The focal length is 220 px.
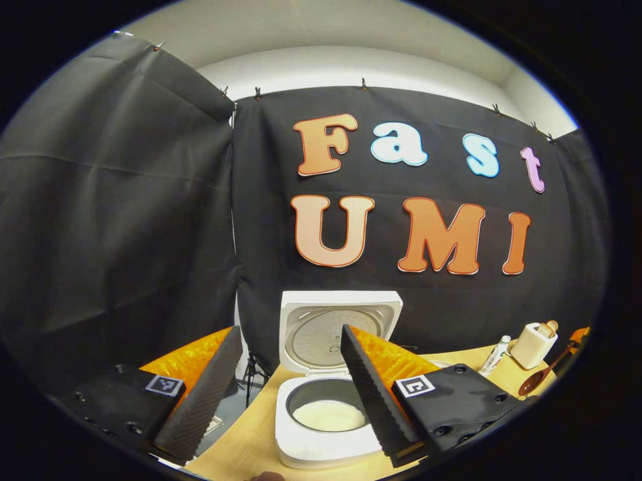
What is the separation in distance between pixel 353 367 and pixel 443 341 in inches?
34.44

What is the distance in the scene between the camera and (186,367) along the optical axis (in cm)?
7.6

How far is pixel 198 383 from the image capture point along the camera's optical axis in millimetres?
65

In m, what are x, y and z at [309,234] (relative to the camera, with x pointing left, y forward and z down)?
(0.043, 0.838, -0.028)

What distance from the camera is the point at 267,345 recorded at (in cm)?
94.7

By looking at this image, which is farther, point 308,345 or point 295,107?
point 295,107

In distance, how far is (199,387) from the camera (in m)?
0.061

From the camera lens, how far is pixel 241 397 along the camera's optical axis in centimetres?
95.2

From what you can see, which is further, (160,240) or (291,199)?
(291,199)

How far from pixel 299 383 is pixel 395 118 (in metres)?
1.029

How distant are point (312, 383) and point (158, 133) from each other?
858 millimetres

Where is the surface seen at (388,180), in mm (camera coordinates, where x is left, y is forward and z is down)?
(-256, 736, -250)

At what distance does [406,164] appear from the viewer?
2.338 ft

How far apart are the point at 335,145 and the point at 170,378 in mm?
876

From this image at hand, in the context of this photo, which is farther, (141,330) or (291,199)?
(291,199)

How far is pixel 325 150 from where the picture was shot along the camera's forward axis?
0.781 m

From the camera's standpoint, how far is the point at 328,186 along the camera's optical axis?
798mm
